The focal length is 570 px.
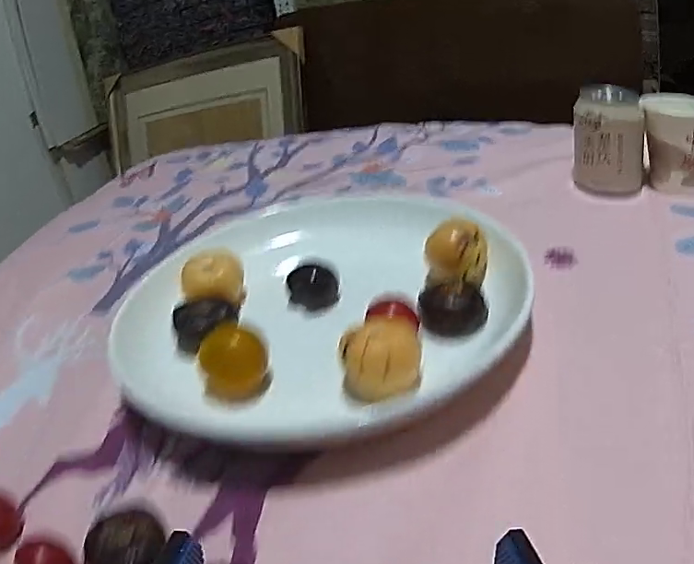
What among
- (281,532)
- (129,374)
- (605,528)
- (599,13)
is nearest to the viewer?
(605,528)

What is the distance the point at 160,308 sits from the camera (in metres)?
0.376

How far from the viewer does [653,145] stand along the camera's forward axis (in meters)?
0.450

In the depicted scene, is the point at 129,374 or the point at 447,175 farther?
the point at 447,175

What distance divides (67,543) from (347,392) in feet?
0.547

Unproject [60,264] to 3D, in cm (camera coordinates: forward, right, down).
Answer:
(53.3, -29.2, -2.8)

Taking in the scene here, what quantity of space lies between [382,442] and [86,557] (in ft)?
0.496

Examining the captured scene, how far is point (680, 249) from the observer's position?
1.242 ft

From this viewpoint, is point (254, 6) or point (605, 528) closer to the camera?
point (605, 528)

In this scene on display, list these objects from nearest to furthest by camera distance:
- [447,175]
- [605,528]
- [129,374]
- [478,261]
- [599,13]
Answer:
[605,528] → [129,374] → [478,261] → [447,175] → [599,13]

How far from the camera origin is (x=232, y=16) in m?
1.508

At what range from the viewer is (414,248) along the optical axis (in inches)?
16.14

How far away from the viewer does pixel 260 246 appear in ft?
1.435

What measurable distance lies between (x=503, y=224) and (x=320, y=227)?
0.479ft

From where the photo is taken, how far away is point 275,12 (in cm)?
145.9

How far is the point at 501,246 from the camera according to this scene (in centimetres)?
35.5

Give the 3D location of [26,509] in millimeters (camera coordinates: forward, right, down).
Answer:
(262, -182, 118)

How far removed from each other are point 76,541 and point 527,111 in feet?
4.284

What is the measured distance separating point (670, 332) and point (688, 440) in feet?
0.293

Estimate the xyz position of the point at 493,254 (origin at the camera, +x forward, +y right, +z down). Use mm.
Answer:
(357, 93, -19)

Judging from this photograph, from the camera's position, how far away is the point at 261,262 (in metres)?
0.427

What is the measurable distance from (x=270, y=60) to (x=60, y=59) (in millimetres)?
674

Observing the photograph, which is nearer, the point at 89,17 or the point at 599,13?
the point at 599,13
